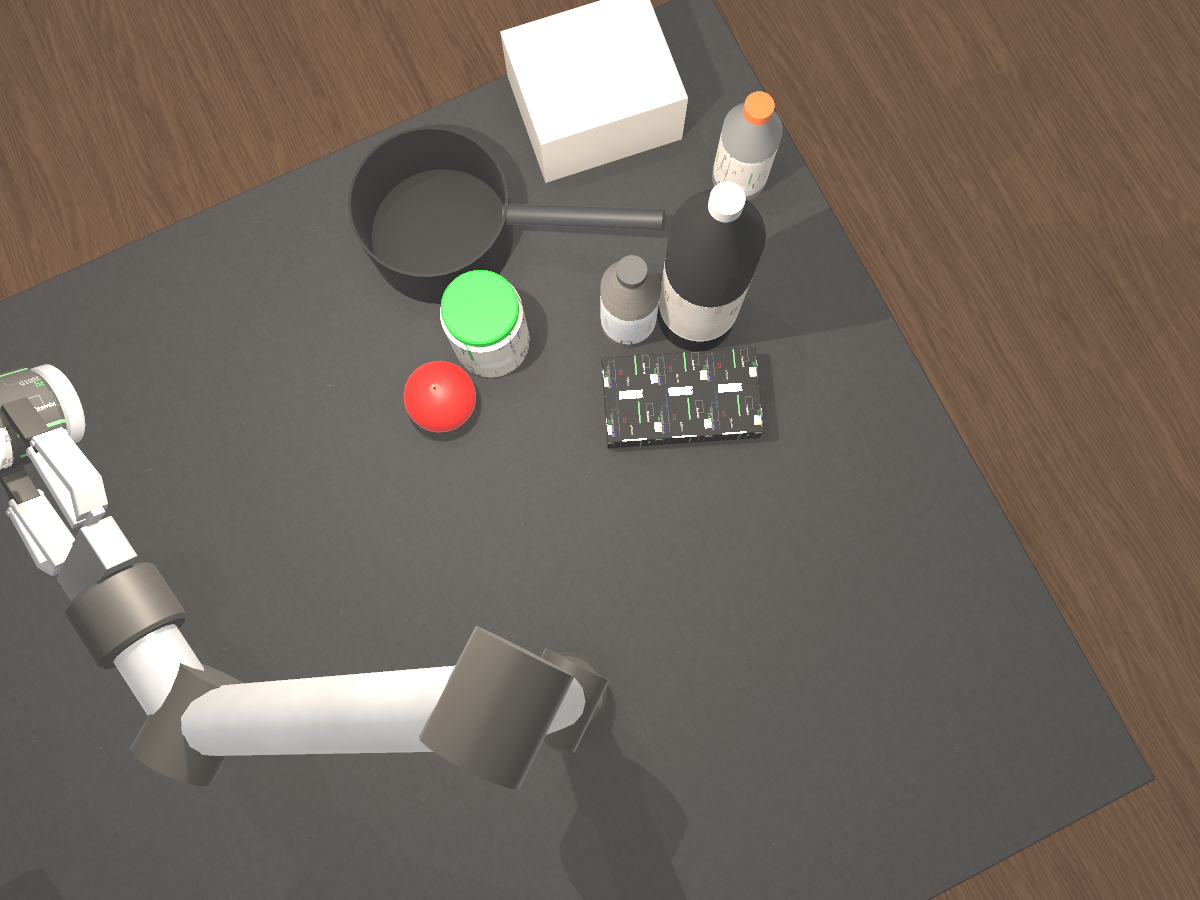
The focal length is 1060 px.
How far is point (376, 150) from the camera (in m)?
1.138
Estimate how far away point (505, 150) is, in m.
1.237
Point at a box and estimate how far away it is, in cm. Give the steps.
Position in the image: (682, 397)
Endpoints: (604, 403), (759, 392)
Span in pixels = sqrt((759 - 604)^2 + (403 - 392)^2) = 155 px
Actual span ≈ 16.8 cm
Distance from the camera = focal length * actual span / span in pixels = 1060 * 16.8 / 155 = 114.9 cm
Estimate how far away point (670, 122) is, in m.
1.188
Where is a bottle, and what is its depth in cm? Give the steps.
Position in the image: (709, 266)
Endpoints: (667, 250), (750, 282)
Span in pixels = sqrt((750 - 667)^2 + (282 - 250)^2) = 89 px
Actual span ≈ 8.4 cm
Distance from the camera = focal length * actual span / span in pixels = 1060 * 8.4 / 89 = 100.0 cm
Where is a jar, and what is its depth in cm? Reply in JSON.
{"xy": [46, 402], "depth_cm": 80.5}
